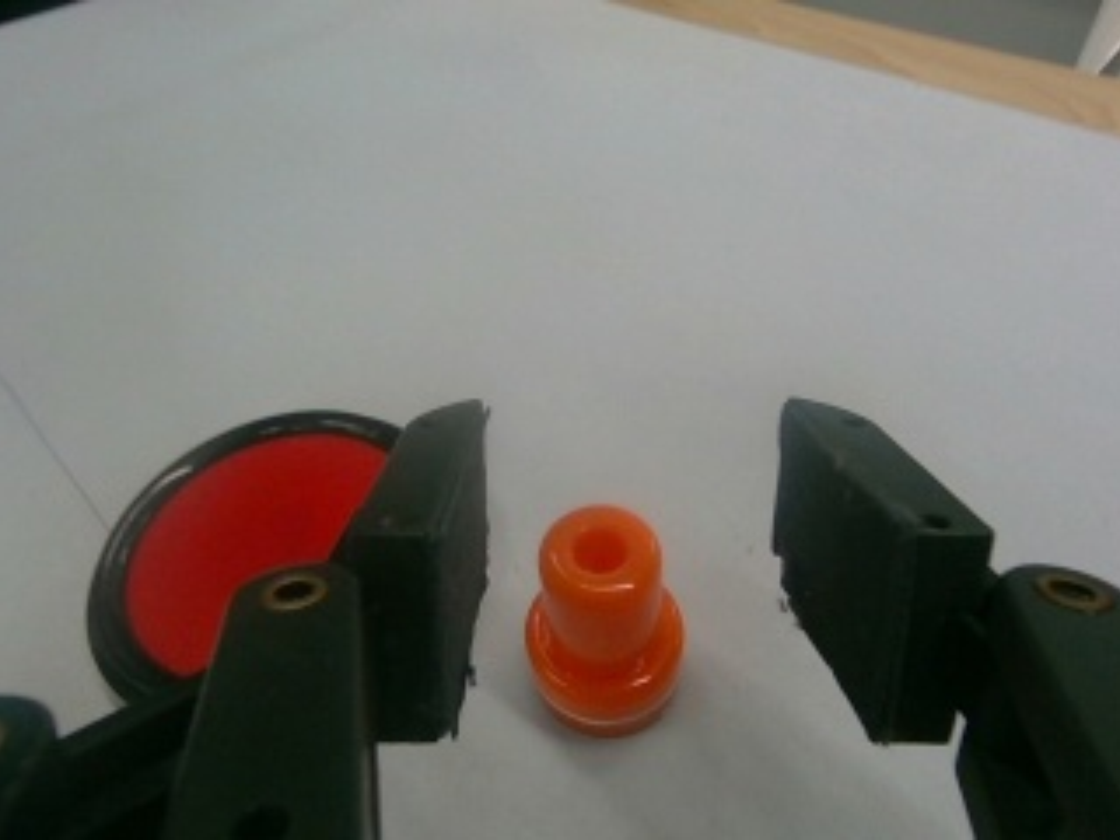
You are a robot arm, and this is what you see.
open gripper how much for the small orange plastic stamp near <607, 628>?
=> 2.5 centimeters
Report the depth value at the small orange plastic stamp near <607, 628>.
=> 11.2 centimeters
